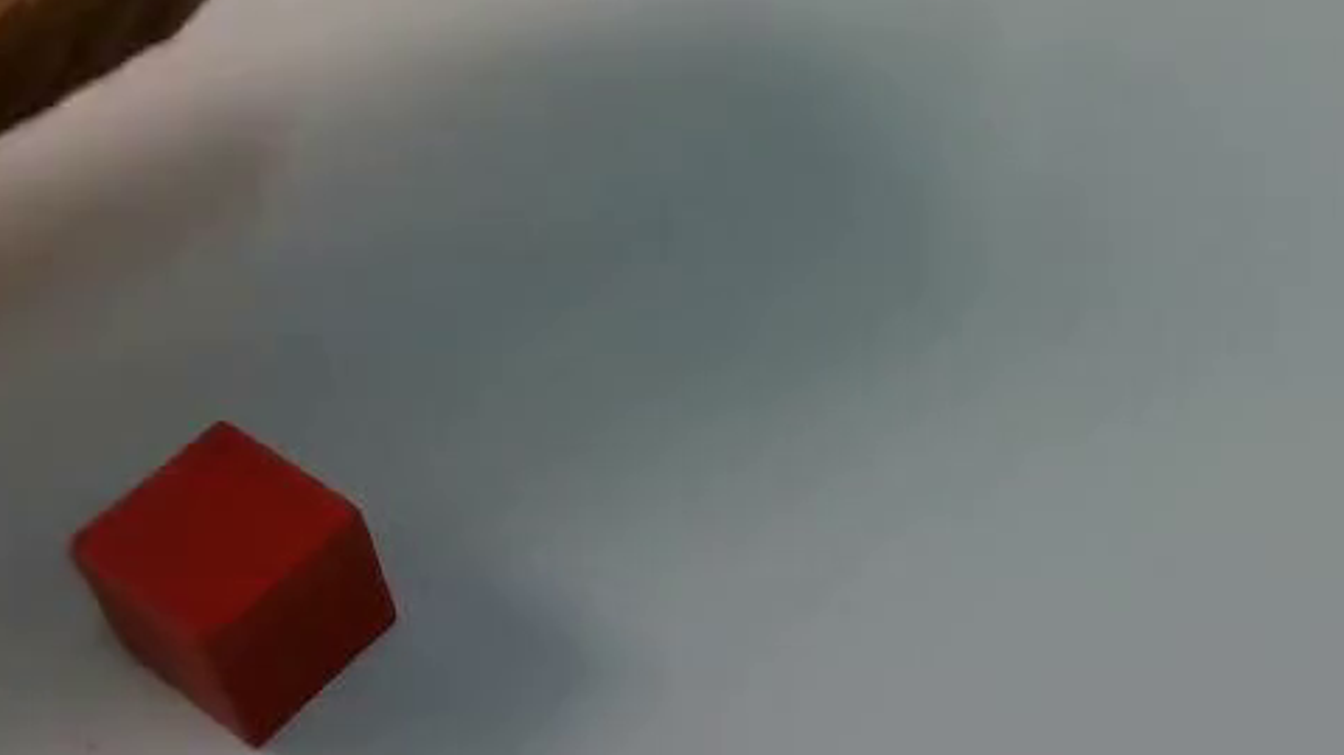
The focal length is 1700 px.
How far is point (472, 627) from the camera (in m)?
0.454
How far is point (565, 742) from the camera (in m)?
0.431
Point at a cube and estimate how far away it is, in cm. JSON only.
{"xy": [231, 573], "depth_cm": 40.4}
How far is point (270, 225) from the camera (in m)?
0.556
